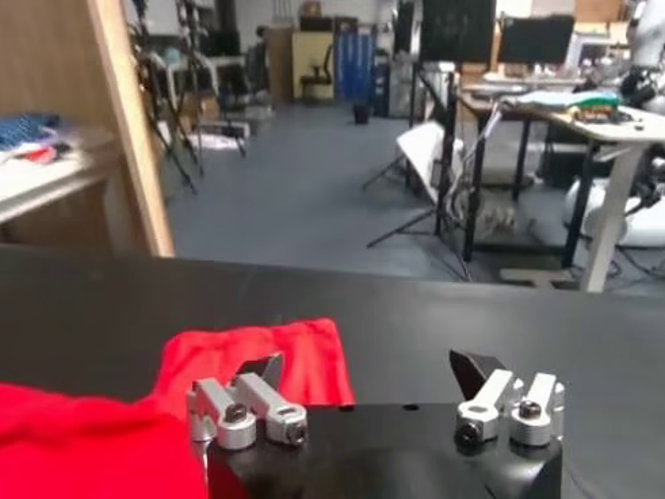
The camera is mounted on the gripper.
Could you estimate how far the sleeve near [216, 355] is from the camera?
35 cm
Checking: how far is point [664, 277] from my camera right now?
202 cm
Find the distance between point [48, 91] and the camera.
129 cm
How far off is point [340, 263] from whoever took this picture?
224 cm
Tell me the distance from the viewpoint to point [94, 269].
50 cm
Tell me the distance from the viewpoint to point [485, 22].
172 cm
